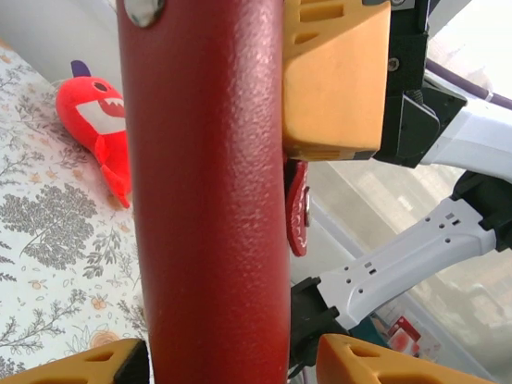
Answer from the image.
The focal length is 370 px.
fingers to the red cover @ <202, 70> how far
Use mm.
Answer: Approx. 71 millimetres
